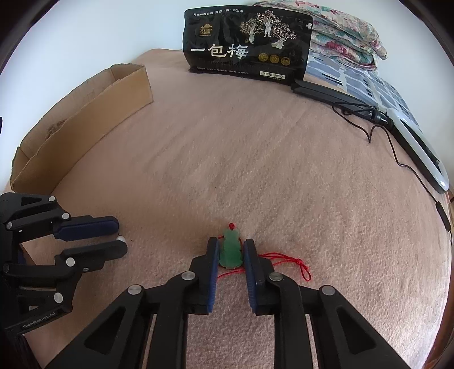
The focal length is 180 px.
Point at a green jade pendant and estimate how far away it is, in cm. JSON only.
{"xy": [230, 251], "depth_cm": 11.8}
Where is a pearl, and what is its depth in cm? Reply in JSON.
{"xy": [121, 239], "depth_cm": 11.5}
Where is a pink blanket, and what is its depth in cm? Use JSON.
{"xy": [255, 170], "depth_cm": 15.8}
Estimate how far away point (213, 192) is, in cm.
14.7
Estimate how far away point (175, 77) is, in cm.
27.8
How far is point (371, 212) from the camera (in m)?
0.136
